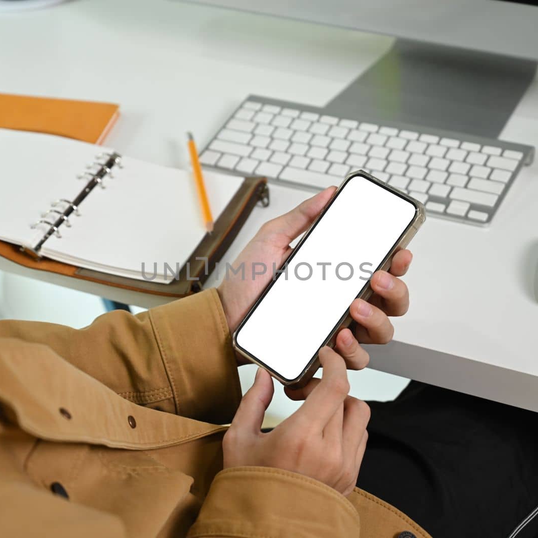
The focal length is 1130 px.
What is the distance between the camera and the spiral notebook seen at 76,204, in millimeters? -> 958 mm
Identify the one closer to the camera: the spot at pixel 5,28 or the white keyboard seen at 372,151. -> the white keyboard seen at 372,151
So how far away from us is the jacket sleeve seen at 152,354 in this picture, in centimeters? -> 86 cm
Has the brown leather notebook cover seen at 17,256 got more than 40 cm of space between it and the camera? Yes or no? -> yes
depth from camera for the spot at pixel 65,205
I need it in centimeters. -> 95 cm
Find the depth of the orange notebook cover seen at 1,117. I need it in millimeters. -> 1083 mm
